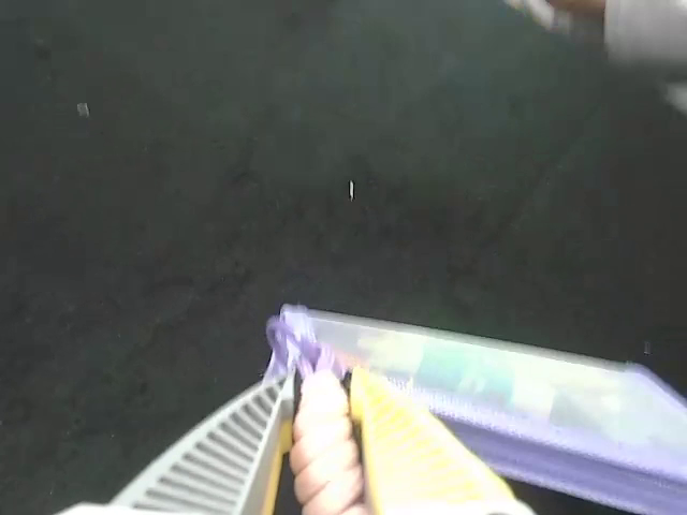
**Question:** The spot at pixel column 468, row 486 vs the spot at pixel column 142, row 339: is the first one nearer the camera? Write 1 for yes and 0 for no.
**Answer:** 1

**Question:** How far is the spot at pixel column 24, row 280 from me, looking through this camera, in cm? Round it. Say it as you would aloud.
**Answer:** twenty-seven centimetres

**Question:** Does the spot at pixel column 346, row 100 sit beyond the 19 centimetres mark from the camera? Write 1 for yes and 0 for no.
**Answer:** 1

**Question:** What is the distance between the camera and the spot at pixel column 681, row 349, in cm? Round it. Say it as you would aloud.
**Answer:** thirty centimetres

**Question:** How much distance separates the camera from the spot at pixel column 24, row 365, in cm? Round it. Say it as you would aloud.
**Answer:** twenty-five centimetres

**Question:** how far is the spot at pixel column 681, row 349 from the spot at pixel column 24, row 280 in real life
[cm] Round it. Say it as you would aloud.
**Answer:** thirty-nine centimetres

